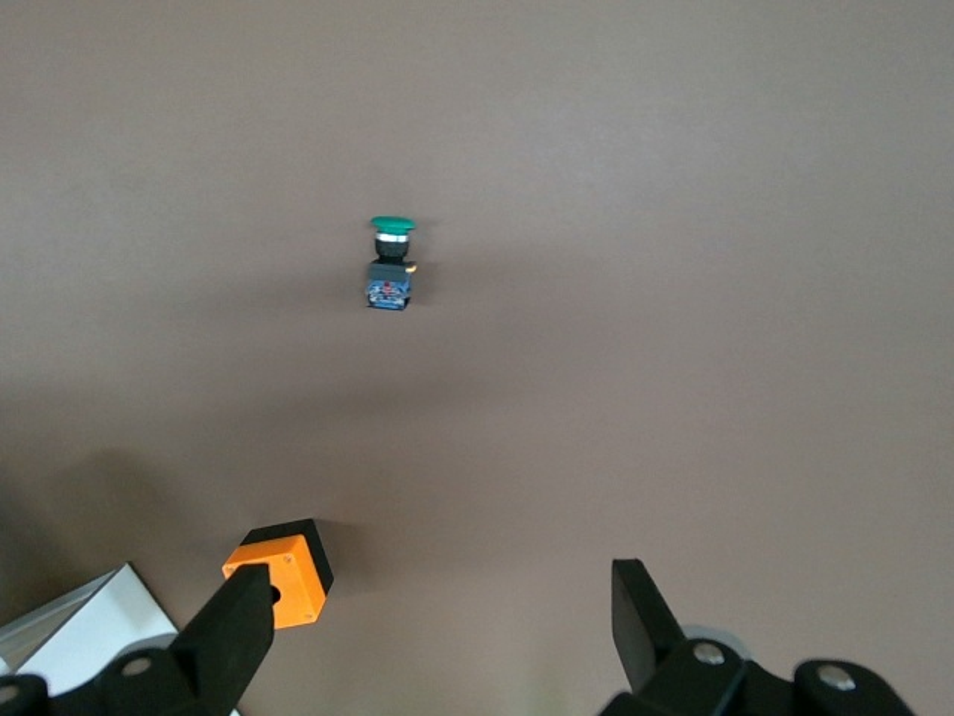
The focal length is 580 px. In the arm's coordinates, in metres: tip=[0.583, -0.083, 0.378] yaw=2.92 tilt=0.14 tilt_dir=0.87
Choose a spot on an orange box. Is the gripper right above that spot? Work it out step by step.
Orange box: pixel (280, 575)
Going straight down, the gripper lands at: (490, 326)
Gap right in the picture ≈ -0.197 m
Gap up in the picture ≈ -0.224 m
Picture right, in the arm's axes = (cos(yaw), sin(yaw)) = (cos(2.92), sin(2.92)) = (-0.976, 0.220)
Picture up, in the arm's axes = (-sin(yaw), cos(yaw)) = (-0.220, -0.976)
Move = gap right * picture right + gap up * picture up = -0.197 * (-0.976, 0.220) + (-0.224) * (-0.220, -0.976) = (0.242, 0.175) m
New position = tip + move = (0.583, -0.083) + (0.242, 0.175) = (0.825, 0.092) m
Length of the move = sqrt(0.242^2 + 0.175^2) = 0.299 m
Lined up (within 0.02 m)? 0.299 >= 0.02, so no
